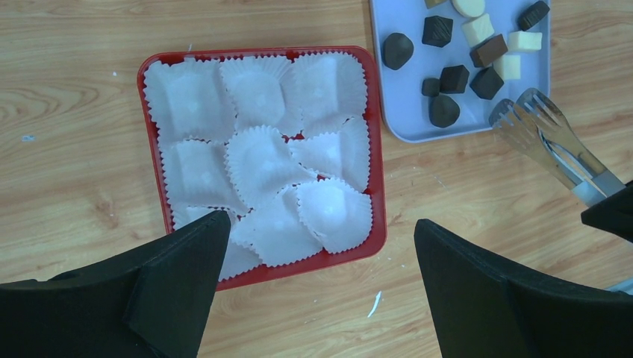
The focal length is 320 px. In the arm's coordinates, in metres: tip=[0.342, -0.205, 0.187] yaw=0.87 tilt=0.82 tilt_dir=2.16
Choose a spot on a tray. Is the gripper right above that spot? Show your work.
Tray: pixel (398, 15)
Where the gripper would land: (274, 187)
Gap right in the image ≈ 0.125 m
Gap up in the image ≈ 0.172 m
Image right, in the arm's axes = (cos(yaw), sin(yaw)) = (cos(0.87), sin(0.87)) = (0.645, 0.764)
Image up, in the arm's axes = (-sin(yaw), cos(yaw)) = (-0.764, 0.645)
Move = gap right * image right + gap up * image up = 0.125 * (0.645, 0.764) + 0.172 * (-0.764, 0.645) = (-0.051, 0.206) m
Target = tip + move = (0.342, -0.205) + (-0.051, 0.206) = (0.291, 0.001) m
Length of the move = sqrt((-0.051)^2 + 0.206^2) = 0.212 m
Lined up (within 0.02 m)? 0.212 >= 0.02, so no
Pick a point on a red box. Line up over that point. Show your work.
Red box: pixel (324, 260)
Where the gripper would land: (274, 187)
Gap right in the image ≈ 0.042 m
Gap up in the image ≈ -0.065 m
Image right, in the arm's axes = (cos(yaw), sin(yaw)) = (cos(0.87), sin(0.87)) = (0.645, 0.764)
Image up, in the arm's axes = (-sin(yaw), cos(yaw)) = (-0.764, 0.645)
Move = gap right * image right + gap up * image up = 0.042 * (0.645, 0.764) + (-0.065) * (-0.764, 0.645) = (0.077, -0.010) m
Target = tip + move = (0.342, -0.205) + (0.077, -0.010) = (0.419, -0.215) m
Length of the move = sqrt(0.077^2 + (-0.010)^2) = 0.078 m
Already lined up (within 0.02 m)? 0.078 >= 0.02, so no
